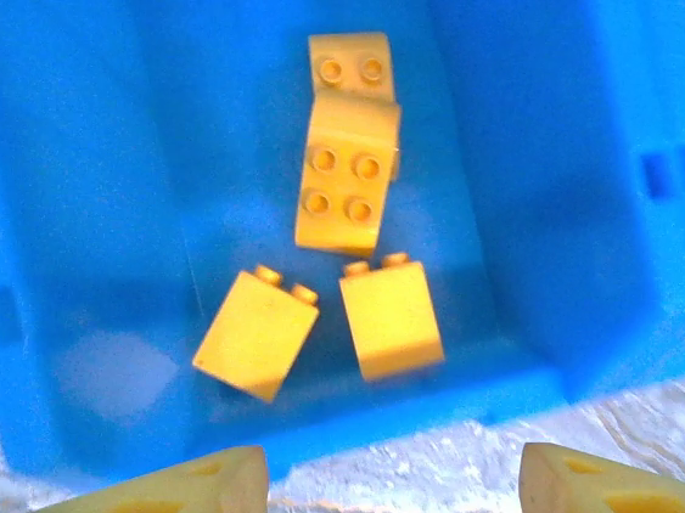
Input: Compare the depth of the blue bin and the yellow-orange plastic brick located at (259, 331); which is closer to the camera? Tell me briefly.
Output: Looks like the blue bin.
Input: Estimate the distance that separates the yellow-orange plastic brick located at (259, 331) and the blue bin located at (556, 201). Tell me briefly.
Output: Around 11 centimetres.
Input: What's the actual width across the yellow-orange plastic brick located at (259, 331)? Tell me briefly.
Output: Approximately 3 centimetres.
